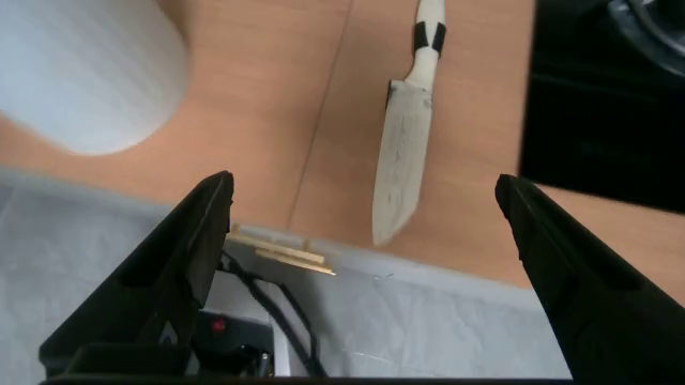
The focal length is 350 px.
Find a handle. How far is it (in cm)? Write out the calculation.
Position in the image: (429, 28)
Endpoints: (414, 41), (442, 46)
Size in the image = sqrt((442 - 414)^2 + (46 - 41)^2) = 28 px
Physical size: about 2.8 cm
Distance from the camera = focal length * physical size / size in the image = 350 * 2.8 / 28 = 35.0 cm
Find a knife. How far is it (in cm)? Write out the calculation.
Position in the image: (410, 92)
Endpoints: (385, 118), (429, 125)
Size in the image = sqrt((429 - 385)^2 + (125 - 118)^2) = 45 px
Physical size: about 4.1 cm
Distance from the camera = focal length * physical size / size in the image = 350 * 4.1 / 45 = 31.9 cm
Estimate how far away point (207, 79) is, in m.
0.349
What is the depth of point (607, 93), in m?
0.340
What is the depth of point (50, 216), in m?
1.174
